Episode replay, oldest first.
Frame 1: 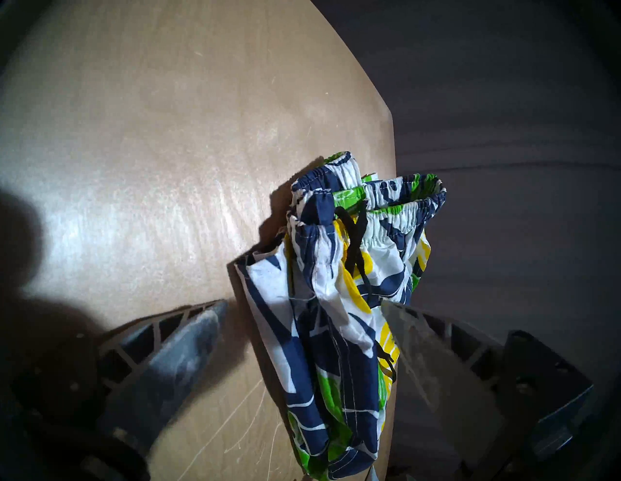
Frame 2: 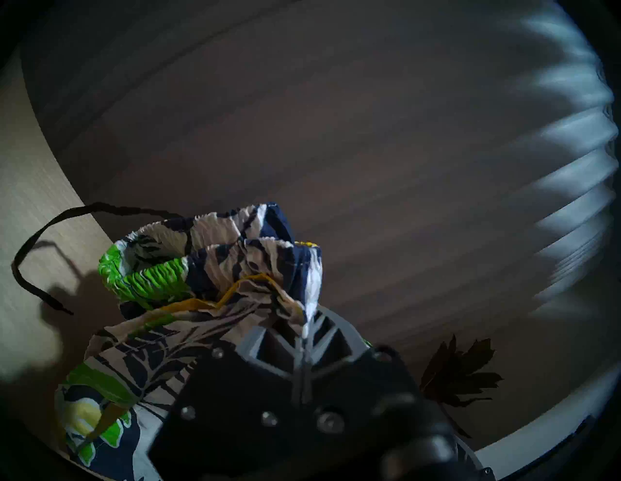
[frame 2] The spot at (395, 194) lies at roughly 0.799 metres from the camera.
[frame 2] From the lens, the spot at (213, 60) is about 0.565 metres away.
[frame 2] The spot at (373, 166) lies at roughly 0.748 metres from the camera.
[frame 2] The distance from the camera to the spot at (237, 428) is 0.050 metres.
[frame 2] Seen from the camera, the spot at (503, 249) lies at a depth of 0.974 metres.
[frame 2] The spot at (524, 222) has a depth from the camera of 0.919 metres.
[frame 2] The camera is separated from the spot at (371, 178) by 0.767 metres.
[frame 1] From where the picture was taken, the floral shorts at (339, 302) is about 0.131 metres away.
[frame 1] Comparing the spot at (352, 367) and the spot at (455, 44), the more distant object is the spot at (455, 44).
